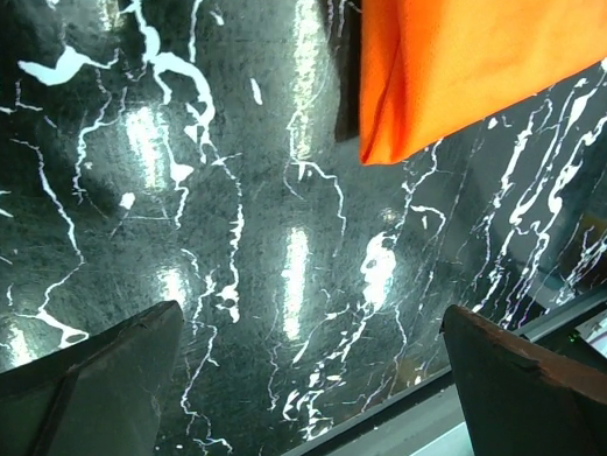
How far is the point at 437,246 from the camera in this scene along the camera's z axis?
11.35 inches

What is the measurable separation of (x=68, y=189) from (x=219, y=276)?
76 mm

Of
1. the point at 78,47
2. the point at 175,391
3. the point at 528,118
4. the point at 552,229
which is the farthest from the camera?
the point at 552,229

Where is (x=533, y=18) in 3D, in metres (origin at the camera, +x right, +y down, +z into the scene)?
(0.085, -0.078, 0.168)

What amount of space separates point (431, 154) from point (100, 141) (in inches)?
6.15

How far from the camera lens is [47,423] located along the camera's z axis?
0.075 metres

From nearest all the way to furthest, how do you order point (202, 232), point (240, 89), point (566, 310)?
point (240, 89)
point (202, 232)
point (566, 310)

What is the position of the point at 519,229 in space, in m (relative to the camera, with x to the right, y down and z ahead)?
(0.162, 0.001, 0.334)

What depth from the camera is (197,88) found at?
15.3 centimetres

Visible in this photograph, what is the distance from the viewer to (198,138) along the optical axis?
16.3cm

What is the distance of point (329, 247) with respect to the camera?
0.766 ft

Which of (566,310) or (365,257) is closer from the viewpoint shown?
(365,257)

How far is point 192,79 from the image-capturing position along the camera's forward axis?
0.151 metres

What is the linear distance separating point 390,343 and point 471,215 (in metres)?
0.113

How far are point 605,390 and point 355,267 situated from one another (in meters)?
0.179

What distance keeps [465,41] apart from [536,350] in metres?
0.108

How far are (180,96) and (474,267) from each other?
0.840 feet

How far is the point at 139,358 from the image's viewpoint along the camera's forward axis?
0.370 feet

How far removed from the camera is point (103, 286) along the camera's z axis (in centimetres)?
17.7

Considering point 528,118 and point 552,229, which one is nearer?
point 528,118

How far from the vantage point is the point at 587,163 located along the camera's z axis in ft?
1.086

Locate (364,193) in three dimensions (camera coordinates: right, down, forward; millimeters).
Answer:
(30, -17, 223)
